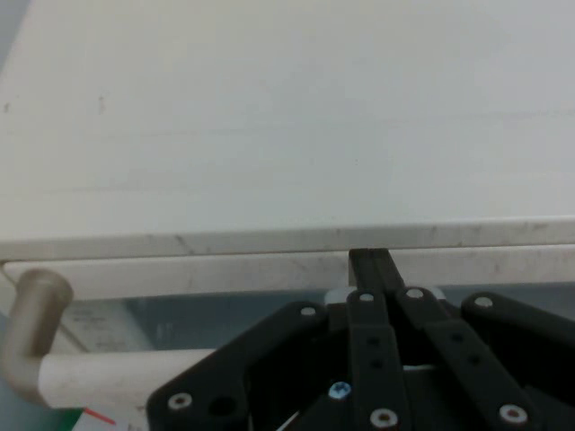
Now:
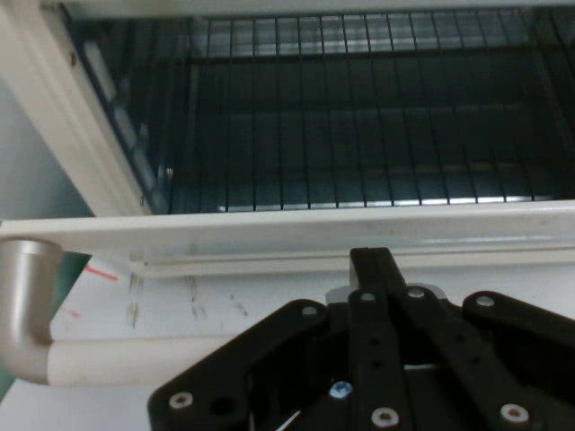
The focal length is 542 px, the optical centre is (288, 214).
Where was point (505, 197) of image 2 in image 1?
hidden
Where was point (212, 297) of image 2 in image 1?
out of view
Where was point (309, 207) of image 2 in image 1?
hidden
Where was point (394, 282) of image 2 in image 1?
on the gripper
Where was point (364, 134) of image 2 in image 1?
hidden
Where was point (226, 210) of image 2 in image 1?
hidden
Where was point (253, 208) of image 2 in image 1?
hidden
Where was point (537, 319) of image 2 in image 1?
on the gripper
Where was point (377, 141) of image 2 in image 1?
hidden
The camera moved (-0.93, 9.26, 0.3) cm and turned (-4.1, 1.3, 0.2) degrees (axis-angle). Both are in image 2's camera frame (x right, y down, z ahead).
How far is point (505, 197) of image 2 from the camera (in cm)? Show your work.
In image 1: hidden, so can't triangulate
Estimated depth: about 47.7 cm
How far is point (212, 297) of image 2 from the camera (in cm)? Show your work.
In image 1: out of view, so can't triangulate
Estimated depth: about 47.2 cm
